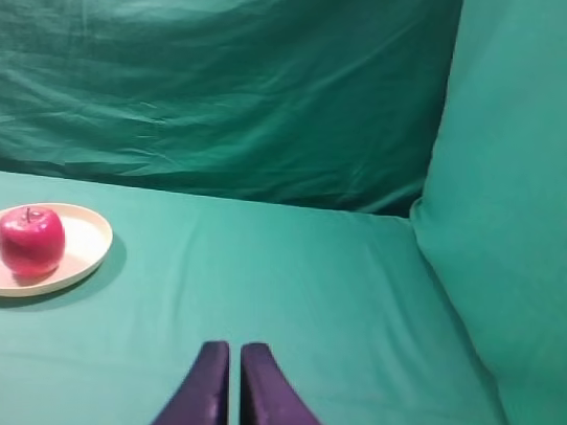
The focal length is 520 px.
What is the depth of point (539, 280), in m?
0.425
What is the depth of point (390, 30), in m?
0.677
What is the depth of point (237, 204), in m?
0.784
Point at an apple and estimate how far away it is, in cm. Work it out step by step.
Location: (28, 231)
Endpoints: (30, 206), (30, 276)
Size in the image = 276 − 206 = 70 px
Physical size ≈ 8.1 cm
Depth = focal length × physical size / size in the image = 520 × 8.1 / 70 = 60.2 cm
